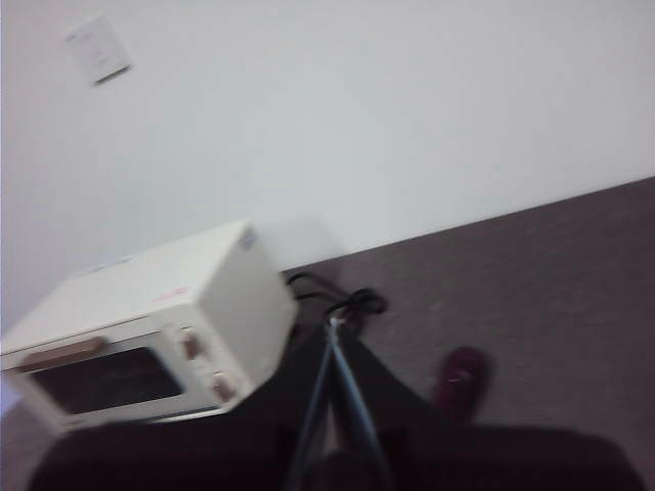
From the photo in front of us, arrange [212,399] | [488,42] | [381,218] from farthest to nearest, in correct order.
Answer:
[381,218], [488,42], [212,399]

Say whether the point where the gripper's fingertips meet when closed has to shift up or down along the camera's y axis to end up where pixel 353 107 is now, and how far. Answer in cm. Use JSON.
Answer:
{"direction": "up", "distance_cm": 24.9}

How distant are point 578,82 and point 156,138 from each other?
27.44 inches

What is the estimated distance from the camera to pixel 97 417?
2.177 ft

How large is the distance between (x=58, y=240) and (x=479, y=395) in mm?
925

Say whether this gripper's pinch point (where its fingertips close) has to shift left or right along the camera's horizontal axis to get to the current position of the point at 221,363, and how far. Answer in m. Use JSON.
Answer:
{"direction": "left", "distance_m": 0.137}

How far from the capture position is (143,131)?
828 mm

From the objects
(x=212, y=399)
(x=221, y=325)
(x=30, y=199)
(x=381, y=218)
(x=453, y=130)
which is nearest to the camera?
(x=221, y=325)

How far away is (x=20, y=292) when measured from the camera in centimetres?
113.8

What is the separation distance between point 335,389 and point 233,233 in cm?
55.0

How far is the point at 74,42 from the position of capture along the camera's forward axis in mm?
746

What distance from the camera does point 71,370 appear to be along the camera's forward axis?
0.613m

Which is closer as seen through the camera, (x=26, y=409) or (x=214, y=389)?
(x=214, y=389)

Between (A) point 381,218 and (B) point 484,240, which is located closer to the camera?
(B) point 484,240

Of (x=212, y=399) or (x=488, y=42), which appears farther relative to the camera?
(x=488, y=42)

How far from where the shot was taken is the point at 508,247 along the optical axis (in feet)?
2.374

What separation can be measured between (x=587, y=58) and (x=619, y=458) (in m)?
0.747

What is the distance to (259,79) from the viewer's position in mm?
751

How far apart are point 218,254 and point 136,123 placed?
1.243ft

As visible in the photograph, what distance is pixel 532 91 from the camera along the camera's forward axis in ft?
2.287

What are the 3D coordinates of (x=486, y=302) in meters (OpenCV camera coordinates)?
(0.207, 0.080, 0.633)

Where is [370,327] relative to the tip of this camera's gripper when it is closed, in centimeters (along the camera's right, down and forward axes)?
(5.3, 9.8, 54.9)

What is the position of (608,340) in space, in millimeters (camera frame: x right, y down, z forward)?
(297, 105, 505)

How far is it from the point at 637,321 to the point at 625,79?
14.51 inches

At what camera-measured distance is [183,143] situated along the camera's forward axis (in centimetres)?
83.0

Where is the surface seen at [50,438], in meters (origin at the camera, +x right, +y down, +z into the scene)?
(-0.466, 0.318, 0.756)

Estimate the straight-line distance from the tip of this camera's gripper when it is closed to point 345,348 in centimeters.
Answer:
2.3
